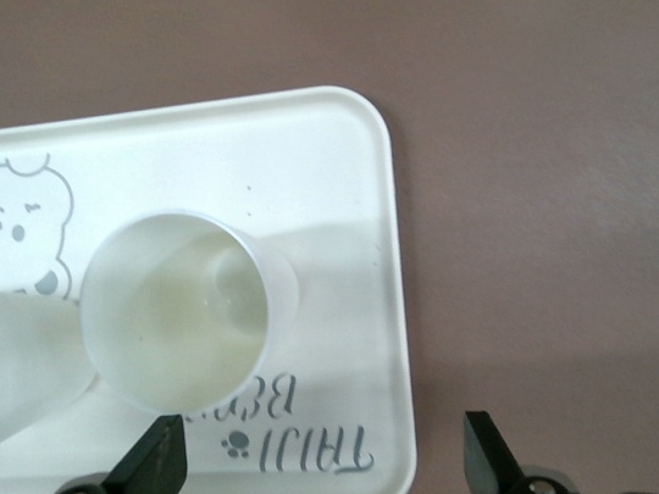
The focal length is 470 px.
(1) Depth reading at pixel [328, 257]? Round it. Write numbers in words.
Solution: Twenty-five centimetres
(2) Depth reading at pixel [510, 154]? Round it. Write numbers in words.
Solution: Twenty-three centimetres
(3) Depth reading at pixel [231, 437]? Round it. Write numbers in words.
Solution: Twenty-six centimetres
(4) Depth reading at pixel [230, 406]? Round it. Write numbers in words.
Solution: Twenty-six centimetres
